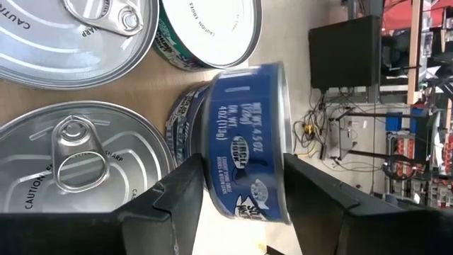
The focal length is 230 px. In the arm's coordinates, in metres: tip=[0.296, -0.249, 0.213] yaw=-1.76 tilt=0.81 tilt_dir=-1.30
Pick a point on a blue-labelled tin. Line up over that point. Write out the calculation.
Blue-labelled tin: at (245, 134)
Where the gripper would land: (181, 151)
Gap right in the image ≈ -0.013 m (measured in the arm's xy plane; from this camera angle, the point appears right of the landing spot)
Gap up in the image ≈ 0.016 m
Image right, in the arm's axes = (cos(yaw), sin(yaw)) = (cos(-1.76), sin(-1.76)) = (-0.188, -0.982)
Image up, in the arm's axes = (-sin(yaw), cos(yaw)) = (0.982, -0.188)
Move = gap right × image right + gap up × image up = -0.013 × (-0.188, -0.982) + 0.016 × (0.982, -0.188) = (0.018, 0.010) m
Target = tip + move = (0.296, -0.249) + (0.018, 0.010) = (0.314, -0.239) m
Length of the move = √(0.018² + 0.010²) = 0.021 m
Lined up before moving (within 0.02 m)? 0.021 ≥ 0.02, so no
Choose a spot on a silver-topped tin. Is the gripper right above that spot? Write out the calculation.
Silver-topped tin: at (85, 156)
Where the gripper would land: (181, 151)
Gap right in the image ≈ -0.059 m
Gap up in the image ≈ 0.006 m (measured in the arm's xy plane; from this camera angle, the point appears below the landing spot)
Image right, in the arm's axes = (cos(yaw), sin(yaw)) = (cos(-1.76), sin(-1.76)) = (-0.188, -0.982)
Image up, in the arm's axes = (-sin(yaw), cos(yaw)) = (0.982, -0.188)
Move = gap right × image right + gap up × image up = -0.059 × (-0.188, -0.982) + 0.006 × (0.982, -0.188) = (0.017, 0.057) m
Target = tip + move = (0.296, -0.249) + (0.017, 0.057) = (0.313, -0.192) m
Length of the move = √(0.017² + 0.057²) = 0.059 m
Lined up (within 0.02 m)? 0.059 ≥ 0.02, so no
